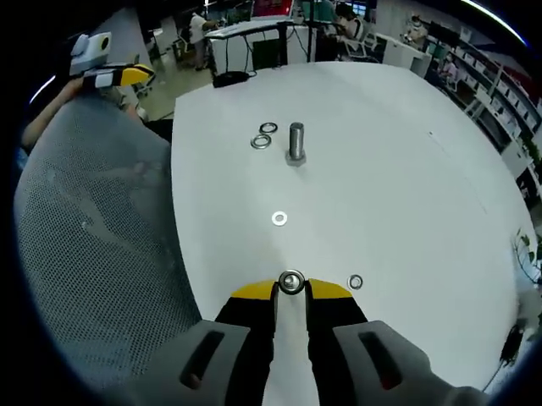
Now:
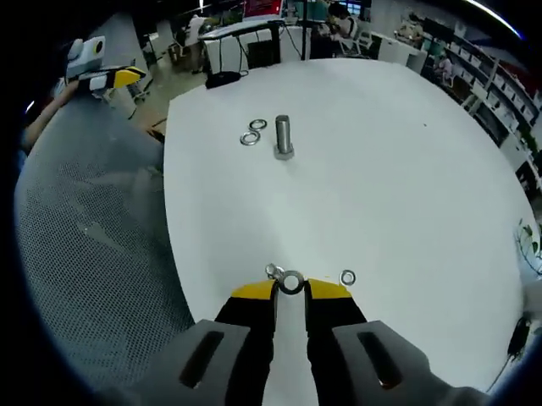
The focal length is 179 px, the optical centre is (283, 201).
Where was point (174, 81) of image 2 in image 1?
[178, 77]
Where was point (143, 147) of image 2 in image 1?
[149, 145]
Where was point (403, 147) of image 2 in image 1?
[409, 155]
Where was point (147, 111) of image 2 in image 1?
[150, 106]
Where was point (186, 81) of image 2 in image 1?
[191, 78]
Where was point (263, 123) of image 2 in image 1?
[274, 126]
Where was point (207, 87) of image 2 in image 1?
[215, 87]
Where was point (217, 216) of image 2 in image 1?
[227, 219]
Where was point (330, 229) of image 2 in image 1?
[338, 235]
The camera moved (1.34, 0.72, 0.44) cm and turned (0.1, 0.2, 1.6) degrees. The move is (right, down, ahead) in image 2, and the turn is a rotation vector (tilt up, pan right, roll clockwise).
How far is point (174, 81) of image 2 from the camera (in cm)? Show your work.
In image 1: (178, 77)
Lens distortion: too large to triangulate
Depth ≈ 254.6 cm
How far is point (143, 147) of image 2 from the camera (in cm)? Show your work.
In image 1: (149, 145)
Lens distortion: too large to triangulate
Depth ≈ 27.1 cm
